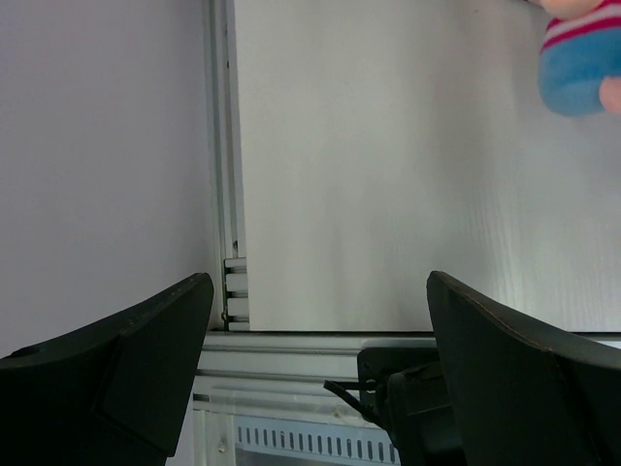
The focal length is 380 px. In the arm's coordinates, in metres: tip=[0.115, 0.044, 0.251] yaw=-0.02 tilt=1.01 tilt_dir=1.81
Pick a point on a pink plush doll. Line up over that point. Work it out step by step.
Pink plush doll: at (580, 50)
Going straight down, the gripper lands at: (412, 272)
Error right in the image ≈ 0.120 m
Error up in the image ≈ 0.132 m
Image right, in the arm's axes = (cos(yaw), sin(yaw)) = (cos(-0.02), sin(-0.02)) = (1.000, -0.020)
Image up, in the arm's axes = (-sin(yaw), cos(yaw)) = (0.020, 1.000)
Move = error right × image right + error up × image up = 0.120 × (1.000, -0.020) + 0.132 × (0.020, 1.000) = (0.123, 0.130) m
New position = tip + move = (0.115, 0.044) + (0.123, 0.130) = (0.238, 0.174) m
Length of the move = √(0.123² + 0.130²) = 0.179 m
Already lined up (within 0.02 m)? 0.179 ≥ 0.02, so no
